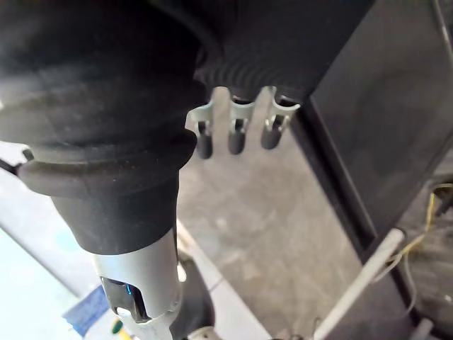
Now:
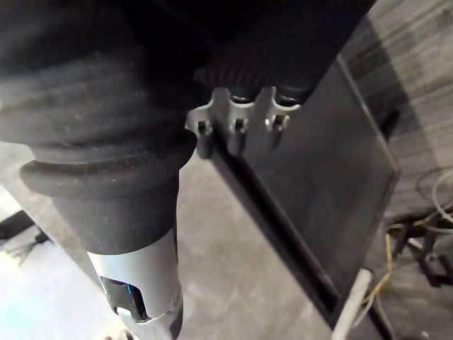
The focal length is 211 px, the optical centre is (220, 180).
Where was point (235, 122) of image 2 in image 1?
on the gripper
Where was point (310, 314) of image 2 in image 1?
[344, 247]
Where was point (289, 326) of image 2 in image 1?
[321, 253]
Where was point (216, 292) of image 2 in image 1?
[255, 209]
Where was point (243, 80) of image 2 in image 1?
on the gripper
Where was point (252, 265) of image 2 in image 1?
[292, 192]
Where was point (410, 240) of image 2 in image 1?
out of view
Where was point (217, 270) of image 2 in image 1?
[258, 190]
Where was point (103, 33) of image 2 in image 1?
on the gripper
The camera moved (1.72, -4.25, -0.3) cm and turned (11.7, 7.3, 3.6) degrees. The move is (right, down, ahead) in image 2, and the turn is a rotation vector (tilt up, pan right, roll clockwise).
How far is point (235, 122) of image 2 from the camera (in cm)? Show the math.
Same point in image 1: it moves with the camera, so can't triangulate
Depth ≈ 17.1 cm
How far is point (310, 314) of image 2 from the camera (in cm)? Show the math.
Same point in image 1: (344, 247)
Lens distortion: small
Without the rotation = (344, 247) rotated by (-11.7, -7.3, -3.6) degrees = (324, 284)
Disparity in y = 284 - 314 = -30 px
Pixels from centre = 284 - 180 = 104 px
Depth = (focal length * move down - pixels from centre * move ahead) / disparity = (211 * (-4.25) - 104 * (-0.3)) / (-30) = (-896.75 - (-31.2)) / (-30) = -865.55 / (-30) = 28.9 cm
